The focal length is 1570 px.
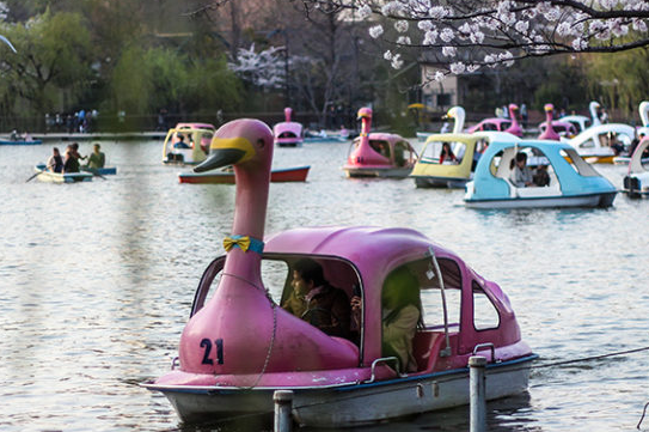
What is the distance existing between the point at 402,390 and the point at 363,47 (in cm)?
1036

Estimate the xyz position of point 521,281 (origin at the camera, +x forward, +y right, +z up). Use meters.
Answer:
(26.55, 3.35, -1.11)

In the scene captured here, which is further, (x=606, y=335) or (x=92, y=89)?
(x=606, y=335)

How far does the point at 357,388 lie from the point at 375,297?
0.83 metres

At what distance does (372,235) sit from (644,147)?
38504mm

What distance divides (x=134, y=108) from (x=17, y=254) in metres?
1.49

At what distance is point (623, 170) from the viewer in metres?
61.3

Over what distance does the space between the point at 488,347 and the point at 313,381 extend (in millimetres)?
2540

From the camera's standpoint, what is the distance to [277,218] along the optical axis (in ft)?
125

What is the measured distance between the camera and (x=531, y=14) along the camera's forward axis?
12315 mm

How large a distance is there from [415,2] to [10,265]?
6689mm

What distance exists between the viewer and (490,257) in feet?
101

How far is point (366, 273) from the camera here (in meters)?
13.8

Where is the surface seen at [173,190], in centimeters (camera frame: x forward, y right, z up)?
(345, -33, 5)

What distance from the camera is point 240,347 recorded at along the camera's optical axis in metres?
13.2

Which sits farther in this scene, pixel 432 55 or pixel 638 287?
pixel 638 287

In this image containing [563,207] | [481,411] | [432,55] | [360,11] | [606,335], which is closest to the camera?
[360,11]

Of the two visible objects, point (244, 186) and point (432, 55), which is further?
point (244, 186)

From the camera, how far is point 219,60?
236 cm

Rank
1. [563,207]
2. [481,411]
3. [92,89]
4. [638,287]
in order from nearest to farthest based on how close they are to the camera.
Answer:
1. [92,89]
2. [481,411]
3. [638,287]
4. [563,207]

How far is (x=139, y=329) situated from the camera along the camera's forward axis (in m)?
21.5

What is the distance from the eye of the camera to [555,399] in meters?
16.1

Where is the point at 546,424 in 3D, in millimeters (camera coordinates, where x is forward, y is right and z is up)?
(14721, 2103, -1967)
